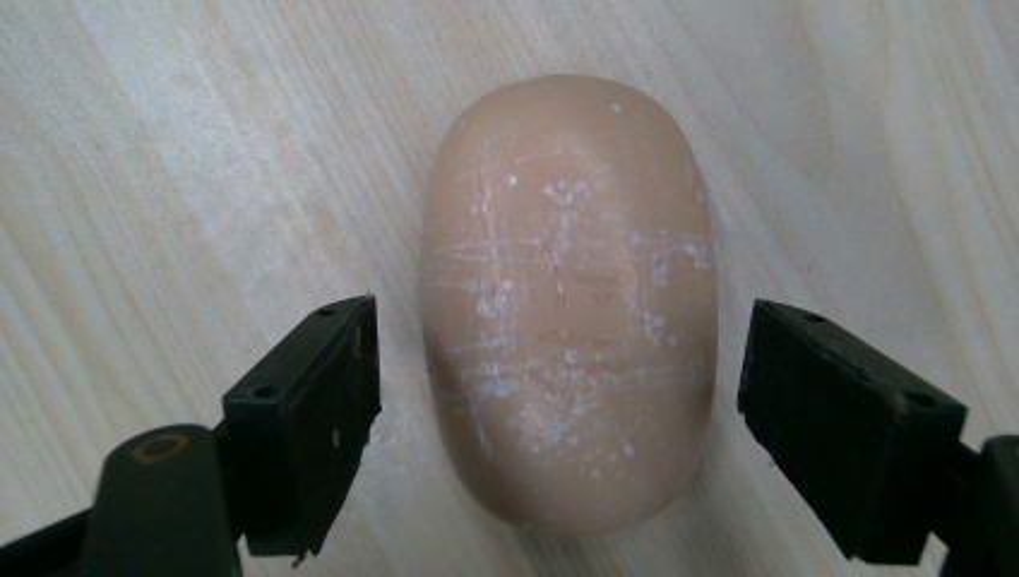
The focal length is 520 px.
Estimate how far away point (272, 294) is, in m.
0.12
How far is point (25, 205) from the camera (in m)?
0.12
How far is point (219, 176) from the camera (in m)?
0.12
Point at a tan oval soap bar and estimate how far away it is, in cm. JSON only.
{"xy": [570, 301], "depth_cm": 9.3}
